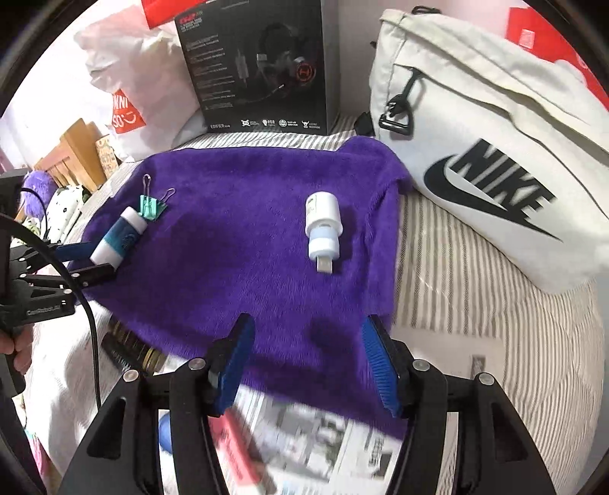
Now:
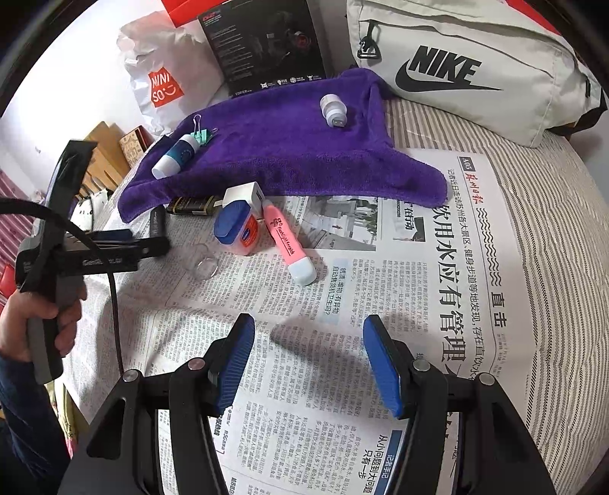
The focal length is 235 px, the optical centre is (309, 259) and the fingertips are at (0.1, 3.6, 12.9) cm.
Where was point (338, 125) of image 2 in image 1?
[324, 270]
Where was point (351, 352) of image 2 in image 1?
out of view
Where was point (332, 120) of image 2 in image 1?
[317, 257]
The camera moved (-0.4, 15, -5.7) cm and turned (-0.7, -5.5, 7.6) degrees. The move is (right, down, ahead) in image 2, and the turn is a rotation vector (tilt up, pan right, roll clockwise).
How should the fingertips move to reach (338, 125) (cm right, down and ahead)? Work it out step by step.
Match in image 1: (324, 270)
Lens distortion: too large to triangulate
Estimated depth ≈ 23.0 cm
Right of the camera ≈ 3.2 cm
Down from the camera ≈ -14.9 cm
Offset = (right, down, depth) - fingertips = (3.2, -14.9, 23.0) - (0.1, 3.6, 12.9) = (3.1, -18.5, 10.1) cm
Between the fingers? no
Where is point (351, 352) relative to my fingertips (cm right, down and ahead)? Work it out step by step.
Match in image 1: out of view, so can't triangulate
Estimated depth ≈ 12.0 cm
Right of the camera ≈ 2.3 cm
Down from the camera ≈ 5.1 cm
Offset = (right, down, depth) - fingertips = (2.3, 5.1, 12.0) - (0.1, 3.6, 12.9) = (2.2, 1.5, -0.9) cm
Between the fingers? maybe
